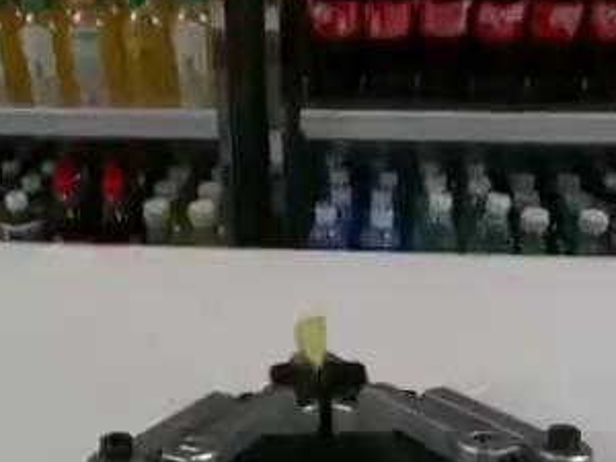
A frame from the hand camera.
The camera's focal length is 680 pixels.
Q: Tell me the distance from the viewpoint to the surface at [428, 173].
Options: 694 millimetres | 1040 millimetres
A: 1040 millimetres
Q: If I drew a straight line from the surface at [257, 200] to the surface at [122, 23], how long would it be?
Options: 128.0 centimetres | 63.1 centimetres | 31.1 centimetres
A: 31.1 centimetres
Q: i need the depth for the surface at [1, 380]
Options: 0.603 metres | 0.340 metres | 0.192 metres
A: 0.340 metres
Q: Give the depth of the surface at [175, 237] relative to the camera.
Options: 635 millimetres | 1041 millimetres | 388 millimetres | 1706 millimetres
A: 1041 millimetres
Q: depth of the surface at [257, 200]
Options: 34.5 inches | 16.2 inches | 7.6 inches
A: 34.5 inches
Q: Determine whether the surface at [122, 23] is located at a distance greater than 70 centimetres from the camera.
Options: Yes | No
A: Yes
